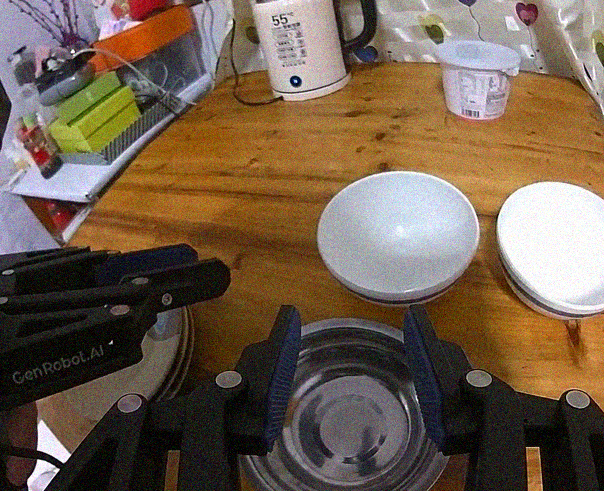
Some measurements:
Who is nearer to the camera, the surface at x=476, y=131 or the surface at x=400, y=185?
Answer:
surface at x=400, y=185
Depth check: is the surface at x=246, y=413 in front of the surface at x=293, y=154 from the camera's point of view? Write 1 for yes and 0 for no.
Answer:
1
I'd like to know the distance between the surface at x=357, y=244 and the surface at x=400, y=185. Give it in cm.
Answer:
6.0
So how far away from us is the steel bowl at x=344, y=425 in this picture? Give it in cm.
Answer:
20.0
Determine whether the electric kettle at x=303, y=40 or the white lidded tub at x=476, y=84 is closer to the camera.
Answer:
white lidded tub
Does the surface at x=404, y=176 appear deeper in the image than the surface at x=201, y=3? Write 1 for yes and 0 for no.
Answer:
0
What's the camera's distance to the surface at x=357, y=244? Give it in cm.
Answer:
23.9
